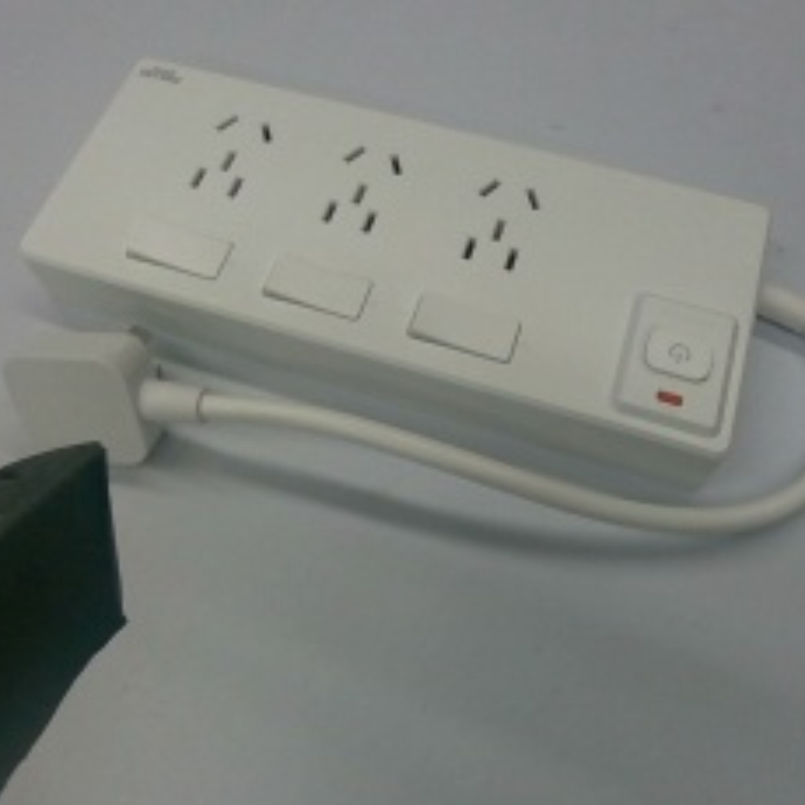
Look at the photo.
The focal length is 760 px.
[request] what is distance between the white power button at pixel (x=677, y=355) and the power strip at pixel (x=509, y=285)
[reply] approx 2.0 inches
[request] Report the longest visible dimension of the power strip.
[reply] I'd say 8.2 inches.
